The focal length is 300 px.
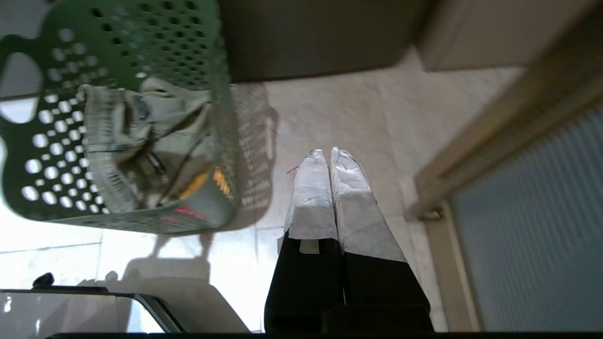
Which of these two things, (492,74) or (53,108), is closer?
(53,108)

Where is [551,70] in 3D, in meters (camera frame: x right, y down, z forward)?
(0.259, -0.102, 0.314)

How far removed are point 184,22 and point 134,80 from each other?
0.190 meters

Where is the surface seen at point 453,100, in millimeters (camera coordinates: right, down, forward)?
(388, -177, 782)

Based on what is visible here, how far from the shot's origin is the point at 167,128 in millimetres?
608

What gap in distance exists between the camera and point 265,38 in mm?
659

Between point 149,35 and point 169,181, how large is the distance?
0.284 metres

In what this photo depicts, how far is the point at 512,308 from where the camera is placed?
41.9 centimetres

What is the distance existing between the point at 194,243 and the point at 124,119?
11.21 inches

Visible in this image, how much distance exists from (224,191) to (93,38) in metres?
0.378

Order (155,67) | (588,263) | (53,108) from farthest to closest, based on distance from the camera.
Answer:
1. (155,67)
2. (53,108)
3. (588,263)

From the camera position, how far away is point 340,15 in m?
0.622

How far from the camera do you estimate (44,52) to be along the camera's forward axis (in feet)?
1.526

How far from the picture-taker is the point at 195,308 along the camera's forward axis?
0.605 meters

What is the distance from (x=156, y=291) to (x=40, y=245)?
0.280 meters

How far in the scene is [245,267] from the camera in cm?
63.4

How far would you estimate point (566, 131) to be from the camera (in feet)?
1.042

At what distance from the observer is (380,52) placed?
0.743 metres

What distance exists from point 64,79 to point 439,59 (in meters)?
0.797

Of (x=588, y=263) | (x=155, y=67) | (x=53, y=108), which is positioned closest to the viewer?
(x=588, y=263)

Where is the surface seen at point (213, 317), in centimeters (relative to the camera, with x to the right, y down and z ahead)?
(-17.8, 29.6, 59.9)

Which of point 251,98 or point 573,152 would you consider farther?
point 251,98

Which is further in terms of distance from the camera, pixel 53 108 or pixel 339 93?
pixel 339 93
